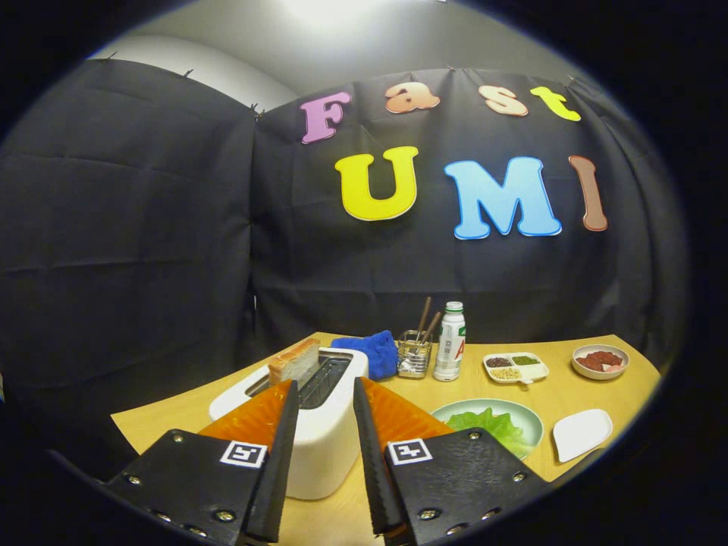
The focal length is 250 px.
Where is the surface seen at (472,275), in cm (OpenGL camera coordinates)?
(33.7, -0.6, -71.6)

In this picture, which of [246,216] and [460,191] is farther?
[246,216]

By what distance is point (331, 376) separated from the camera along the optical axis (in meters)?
0.25

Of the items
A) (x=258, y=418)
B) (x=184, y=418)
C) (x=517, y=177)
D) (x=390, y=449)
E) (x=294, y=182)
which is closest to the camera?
(x=390, y=449)

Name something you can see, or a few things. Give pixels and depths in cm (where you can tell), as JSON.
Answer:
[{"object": "white bottle", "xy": [450, 341], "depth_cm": 49.1}, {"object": "small white tray", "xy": [582, 434]}, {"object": "pale green plate", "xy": [529, 417]}, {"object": "blue cloth", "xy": [374, 352], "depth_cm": 55.0}, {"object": "white toaster", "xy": [321, 424], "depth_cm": 15.6}]

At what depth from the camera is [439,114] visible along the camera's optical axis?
2.350 feet

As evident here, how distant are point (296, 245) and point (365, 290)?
343 mm

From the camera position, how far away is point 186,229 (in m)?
0.72

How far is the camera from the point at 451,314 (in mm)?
500

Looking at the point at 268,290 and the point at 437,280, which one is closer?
the point at 437,280

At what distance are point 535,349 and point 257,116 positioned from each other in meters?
1.67

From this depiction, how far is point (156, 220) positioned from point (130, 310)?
358 mm

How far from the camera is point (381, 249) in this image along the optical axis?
82.8cm

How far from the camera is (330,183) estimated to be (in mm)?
888

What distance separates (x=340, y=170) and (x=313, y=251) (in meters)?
0.38

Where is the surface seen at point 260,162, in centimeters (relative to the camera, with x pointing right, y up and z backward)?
(-46.2, 60.4, -98.5)

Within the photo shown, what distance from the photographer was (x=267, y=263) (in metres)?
1.00

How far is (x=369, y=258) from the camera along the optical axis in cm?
84.4
